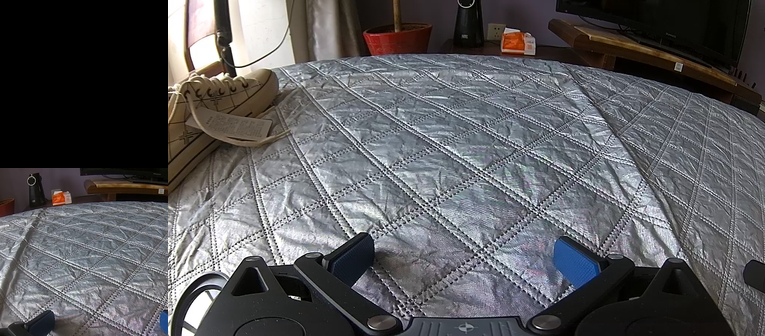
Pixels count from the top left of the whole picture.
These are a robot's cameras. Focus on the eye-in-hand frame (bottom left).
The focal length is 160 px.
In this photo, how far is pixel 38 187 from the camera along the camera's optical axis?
3.564 feet

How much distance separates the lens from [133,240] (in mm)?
284

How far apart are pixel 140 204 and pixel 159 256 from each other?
292 millimetres

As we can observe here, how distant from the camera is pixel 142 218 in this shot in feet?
1.255

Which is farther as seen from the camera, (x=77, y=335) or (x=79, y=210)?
(x=79, y=210)

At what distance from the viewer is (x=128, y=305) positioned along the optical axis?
15.9 cm

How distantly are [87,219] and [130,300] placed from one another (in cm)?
26.9

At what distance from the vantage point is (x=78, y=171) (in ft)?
4.126

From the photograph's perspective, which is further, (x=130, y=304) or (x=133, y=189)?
(x=133, y=189)

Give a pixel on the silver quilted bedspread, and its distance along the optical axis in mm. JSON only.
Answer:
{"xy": [100, 250], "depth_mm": 262}

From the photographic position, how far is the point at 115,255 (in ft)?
0.803

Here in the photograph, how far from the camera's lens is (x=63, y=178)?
4.172 feet

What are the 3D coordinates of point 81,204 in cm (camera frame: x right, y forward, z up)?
(-1.0, 50.3, 15.2)

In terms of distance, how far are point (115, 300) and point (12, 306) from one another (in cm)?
12.2

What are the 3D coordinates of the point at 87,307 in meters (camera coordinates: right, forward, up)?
(0.003, 0.163, -0.058)

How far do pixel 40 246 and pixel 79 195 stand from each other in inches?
45.34

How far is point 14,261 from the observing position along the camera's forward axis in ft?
0.831

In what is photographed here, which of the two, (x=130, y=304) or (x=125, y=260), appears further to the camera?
(x=125, y=260)
